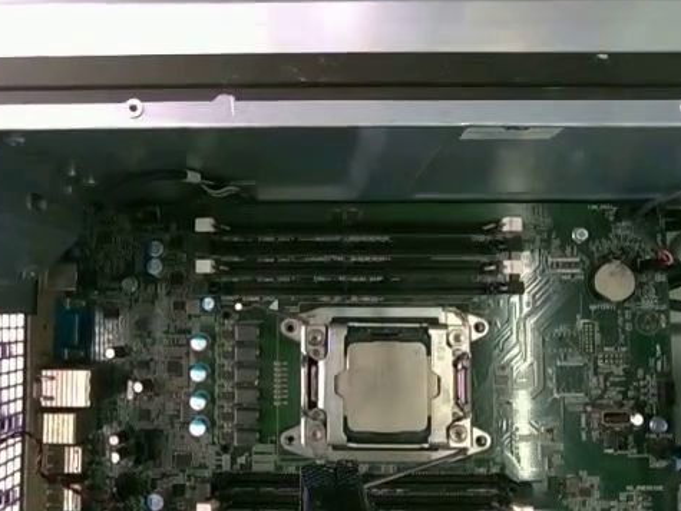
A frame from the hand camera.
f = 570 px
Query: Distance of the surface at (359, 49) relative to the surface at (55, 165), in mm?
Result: 187
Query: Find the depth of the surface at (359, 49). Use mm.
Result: 324
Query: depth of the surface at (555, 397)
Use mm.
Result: 289
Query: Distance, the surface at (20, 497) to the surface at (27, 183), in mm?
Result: 142
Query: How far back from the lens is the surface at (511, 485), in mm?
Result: 272
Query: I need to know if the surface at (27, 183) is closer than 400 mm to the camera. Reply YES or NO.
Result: YES.
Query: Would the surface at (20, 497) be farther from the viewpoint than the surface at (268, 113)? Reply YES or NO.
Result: YES.
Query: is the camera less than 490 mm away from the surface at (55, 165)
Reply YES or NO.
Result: YES.
